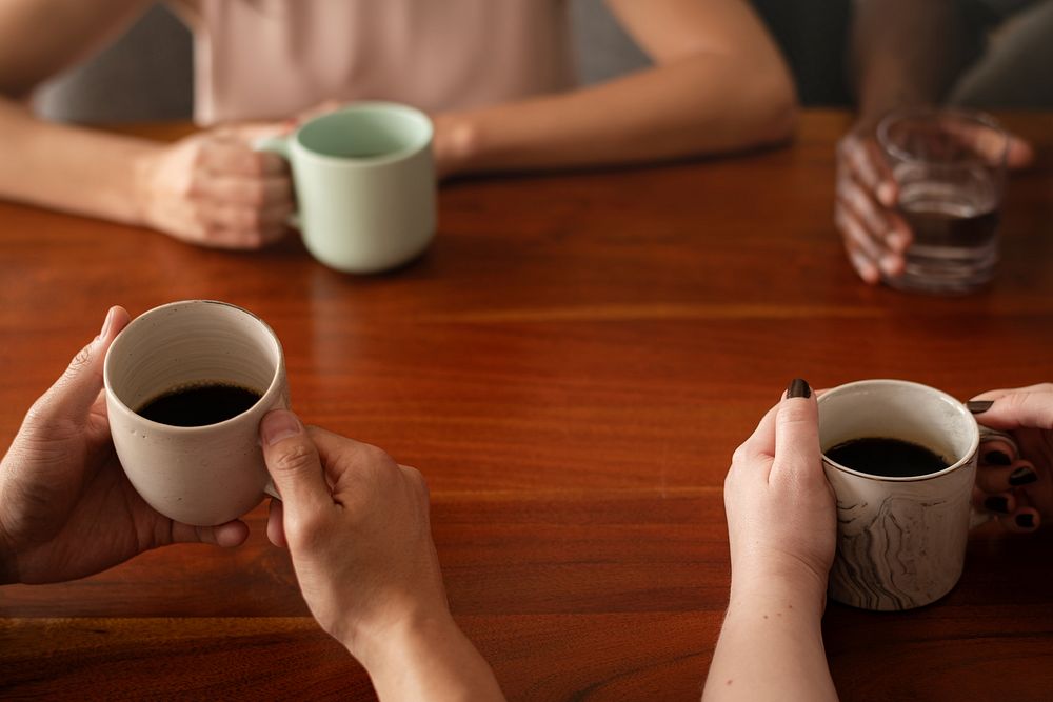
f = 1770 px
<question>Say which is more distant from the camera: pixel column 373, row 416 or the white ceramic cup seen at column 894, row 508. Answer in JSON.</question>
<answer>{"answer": "pixel column 373, row 416"}</answer>
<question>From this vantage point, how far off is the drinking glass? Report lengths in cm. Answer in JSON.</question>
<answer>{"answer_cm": 113.4}</answer>
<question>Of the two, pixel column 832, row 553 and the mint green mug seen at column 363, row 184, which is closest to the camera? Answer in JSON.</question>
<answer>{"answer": "pixel column 832, row 553"}</answer>
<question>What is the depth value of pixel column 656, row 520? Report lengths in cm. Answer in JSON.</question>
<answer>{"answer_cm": 96.8}</answer>
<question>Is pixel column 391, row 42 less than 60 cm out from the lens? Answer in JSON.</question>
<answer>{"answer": false}</answer>
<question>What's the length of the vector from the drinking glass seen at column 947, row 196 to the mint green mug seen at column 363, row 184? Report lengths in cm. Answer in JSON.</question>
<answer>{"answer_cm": 37.3}</answer>
